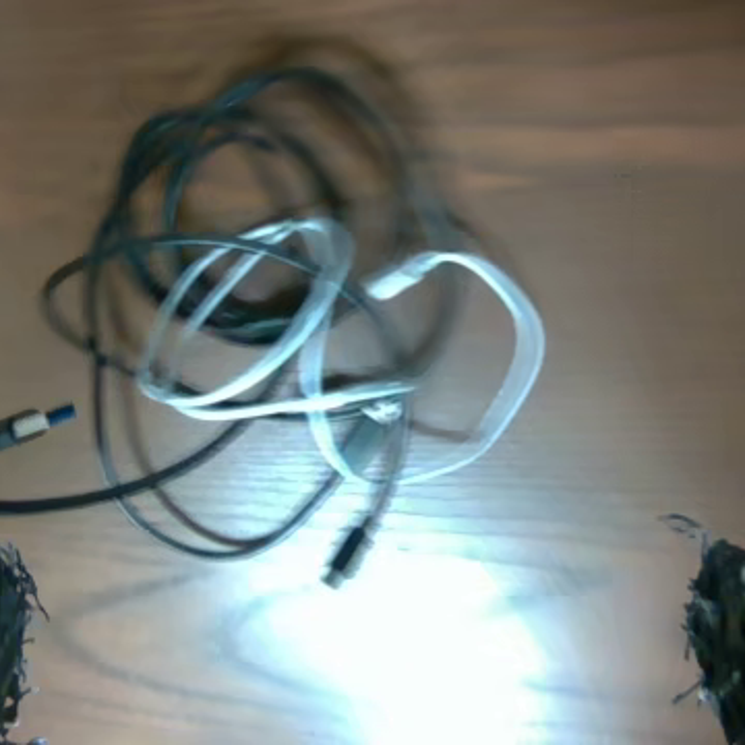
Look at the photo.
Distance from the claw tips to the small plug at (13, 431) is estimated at 306 mm.
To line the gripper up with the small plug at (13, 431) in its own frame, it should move 172 mm left and 103 mm down.
